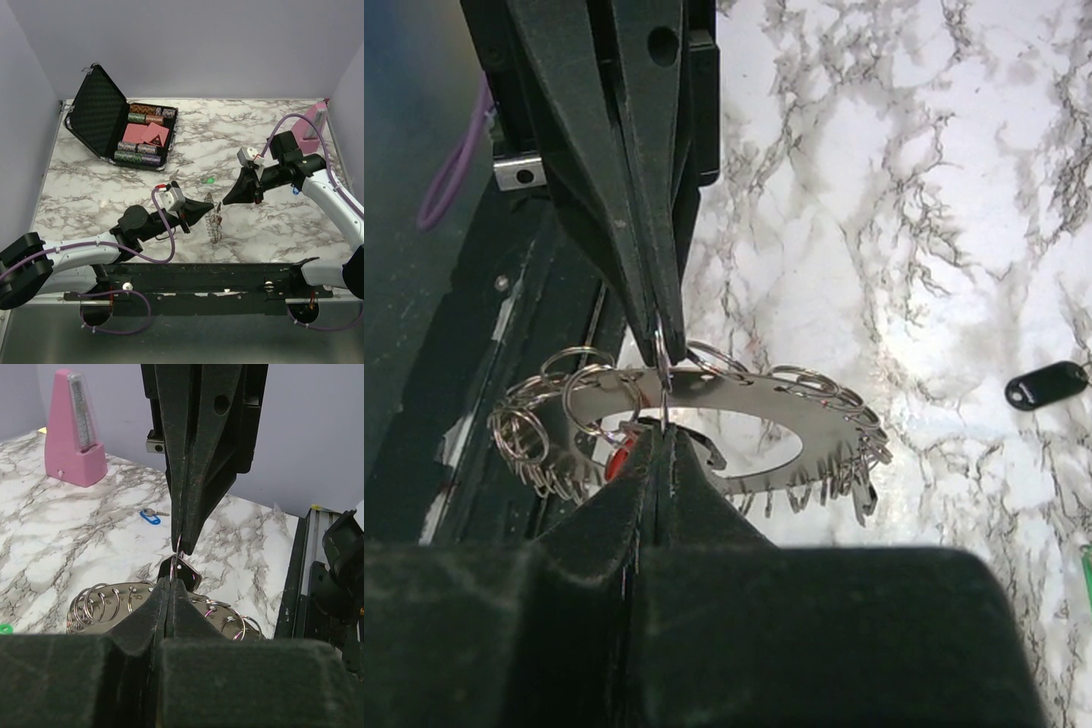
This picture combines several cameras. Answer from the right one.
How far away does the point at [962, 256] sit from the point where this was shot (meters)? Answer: 0.420
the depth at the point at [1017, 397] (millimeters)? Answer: 369
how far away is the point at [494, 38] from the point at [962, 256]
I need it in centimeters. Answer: 34.4
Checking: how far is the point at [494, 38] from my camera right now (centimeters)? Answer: 16.1
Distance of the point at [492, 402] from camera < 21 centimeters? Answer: Nope
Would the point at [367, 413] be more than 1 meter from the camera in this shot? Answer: Nope
